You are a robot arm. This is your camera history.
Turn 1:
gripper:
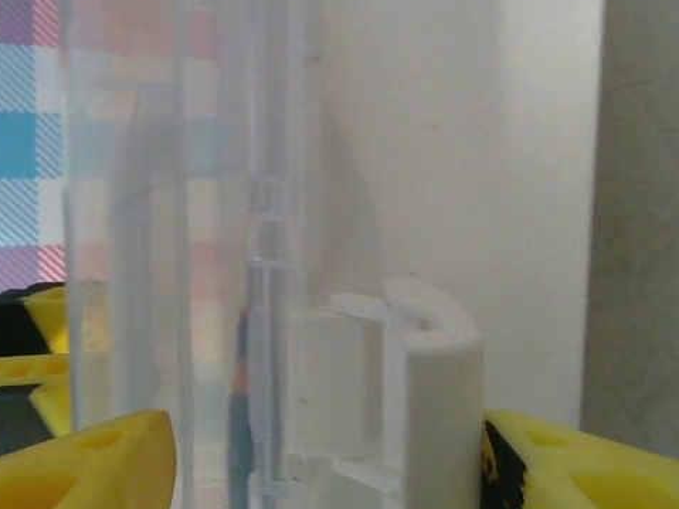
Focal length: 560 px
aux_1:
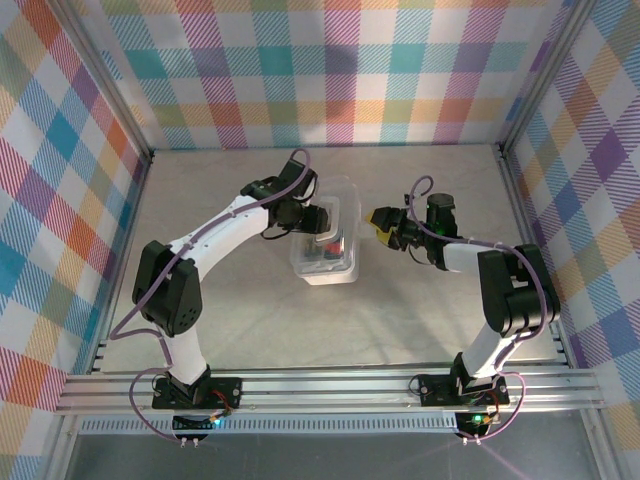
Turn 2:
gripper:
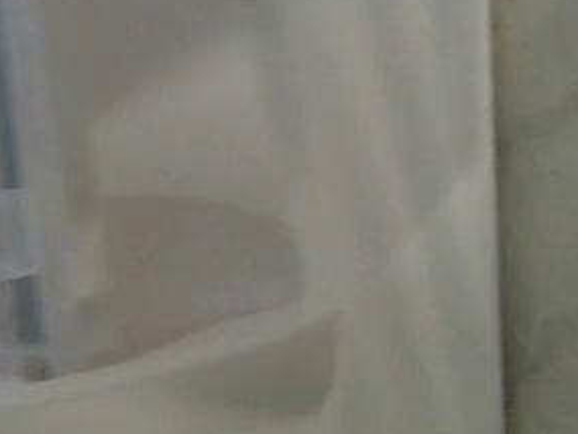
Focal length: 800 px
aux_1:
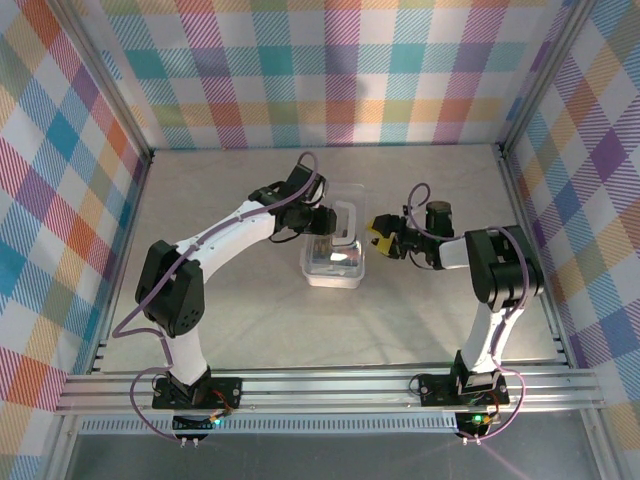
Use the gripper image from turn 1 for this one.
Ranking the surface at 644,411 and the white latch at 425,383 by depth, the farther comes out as the surface at 644,411.
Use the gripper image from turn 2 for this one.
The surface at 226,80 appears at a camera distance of 0.105 meters.
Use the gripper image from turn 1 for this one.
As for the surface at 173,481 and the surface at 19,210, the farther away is the surface at 19,210.
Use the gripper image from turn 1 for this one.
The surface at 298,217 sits 0.119 meters from the camera.
